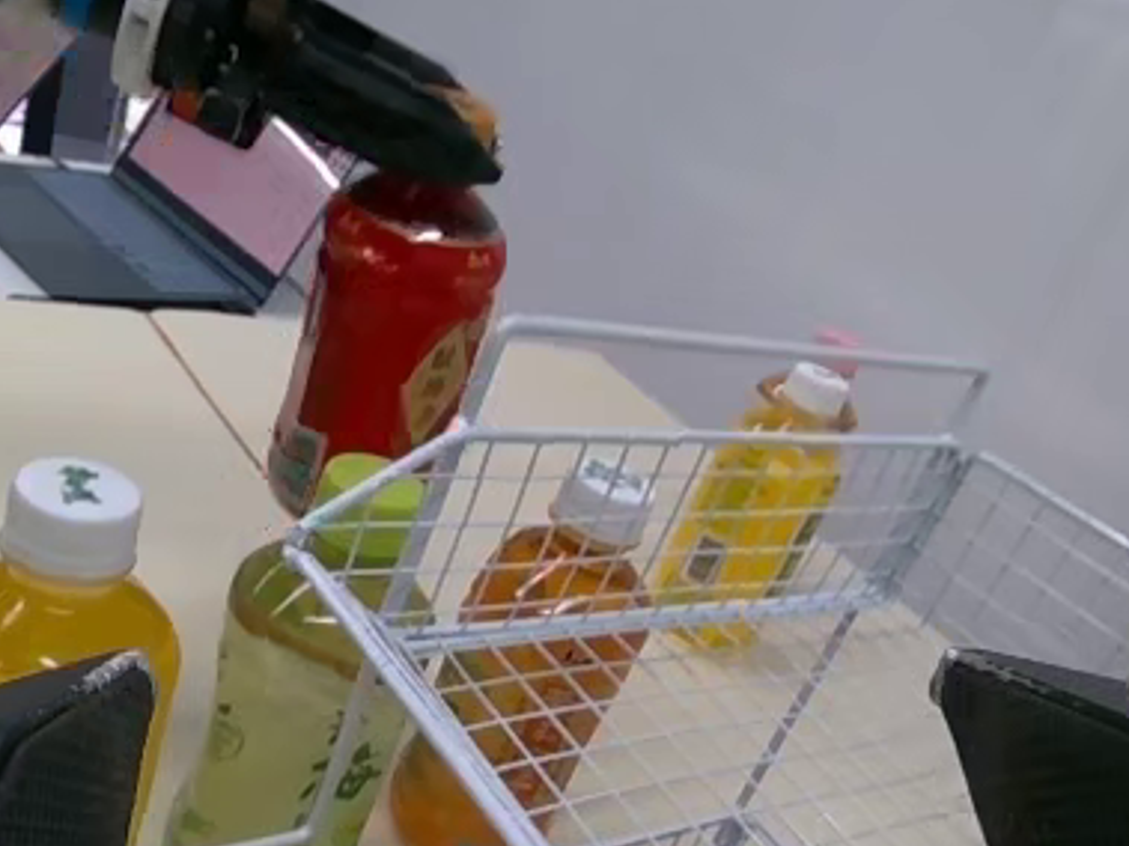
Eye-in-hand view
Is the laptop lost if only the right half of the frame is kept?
yes
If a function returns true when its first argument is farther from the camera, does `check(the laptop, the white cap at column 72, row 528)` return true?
yes
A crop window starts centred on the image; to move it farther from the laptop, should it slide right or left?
right
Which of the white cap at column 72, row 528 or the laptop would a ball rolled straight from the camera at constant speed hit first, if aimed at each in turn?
the white cap
